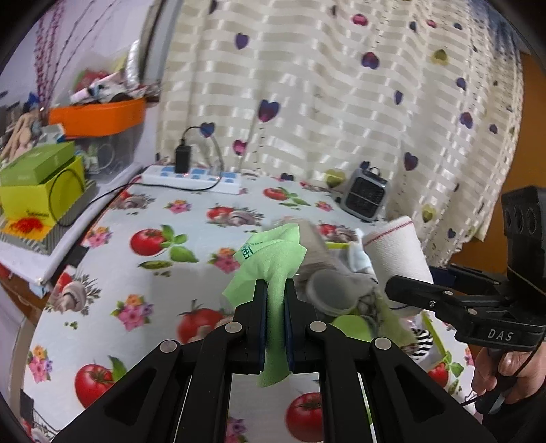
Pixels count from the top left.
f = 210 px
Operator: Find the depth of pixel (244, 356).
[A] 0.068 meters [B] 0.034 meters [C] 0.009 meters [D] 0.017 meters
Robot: A
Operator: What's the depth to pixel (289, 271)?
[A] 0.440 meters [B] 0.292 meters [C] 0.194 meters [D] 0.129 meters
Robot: D
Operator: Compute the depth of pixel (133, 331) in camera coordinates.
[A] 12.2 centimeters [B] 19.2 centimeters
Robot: B
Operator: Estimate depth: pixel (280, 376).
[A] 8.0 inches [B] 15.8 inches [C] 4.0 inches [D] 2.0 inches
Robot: C
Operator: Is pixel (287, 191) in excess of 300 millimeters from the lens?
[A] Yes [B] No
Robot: A
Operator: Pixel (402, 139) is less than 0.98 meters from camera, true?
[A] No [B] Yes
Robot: B
